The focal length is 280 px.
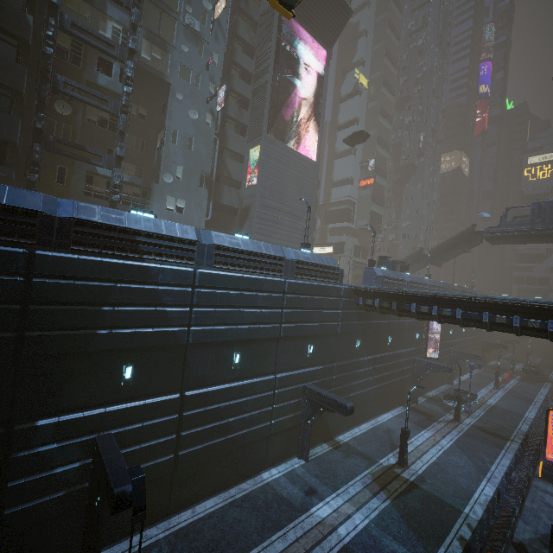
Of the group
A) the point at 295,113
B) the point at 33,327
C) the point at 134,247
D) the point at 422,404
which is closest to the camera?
the point at 33,327

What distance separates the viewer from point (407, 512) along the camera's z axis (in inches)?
589

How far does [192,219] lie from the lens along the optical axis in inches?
1032

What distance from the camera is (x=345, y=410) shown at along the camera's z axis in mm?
16344

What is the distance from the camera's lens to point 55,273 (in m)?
9.84

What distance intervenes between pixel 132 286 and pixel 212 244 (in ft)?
14.3

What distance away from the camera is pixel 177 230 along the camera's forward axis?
44.1 feet

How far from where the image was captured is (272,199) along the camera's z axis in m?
30.6

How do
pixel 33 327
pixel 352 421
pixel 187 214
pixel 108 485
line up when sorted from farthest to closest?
1. pixel 187 214
2. pixel 352 421
3. pixel 33 327
4. pixel 108 485

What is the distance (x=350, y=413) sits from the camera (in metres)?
16.2

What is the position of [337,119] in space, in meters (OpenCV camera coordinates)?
(12.85, -33.07, 58.31)

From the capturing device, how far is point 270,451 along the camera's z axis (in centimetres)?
1739

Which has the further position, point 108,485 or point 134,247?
point 134,247

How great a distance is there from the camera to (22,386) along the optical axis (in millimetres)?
9562

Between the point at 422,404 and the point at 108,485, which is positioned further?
the point at 422,404

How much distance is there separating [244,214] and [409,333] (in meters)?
22.3

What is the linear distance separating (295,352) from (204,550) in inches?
408

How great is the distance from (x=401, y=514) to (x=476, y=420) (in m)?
18.6

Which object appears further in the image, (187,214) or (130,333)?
(187,214)

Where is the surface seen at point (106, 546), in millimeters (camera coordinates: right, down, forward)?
(-7091, 11276, 11547)

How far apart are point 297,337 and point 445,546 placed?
12.2m

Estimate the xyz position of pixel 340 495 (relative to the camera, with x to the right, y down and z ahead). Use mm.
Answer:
(3612, 12458, 15727)

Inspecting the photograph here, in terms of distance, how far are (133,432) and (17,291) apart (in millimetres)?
7147
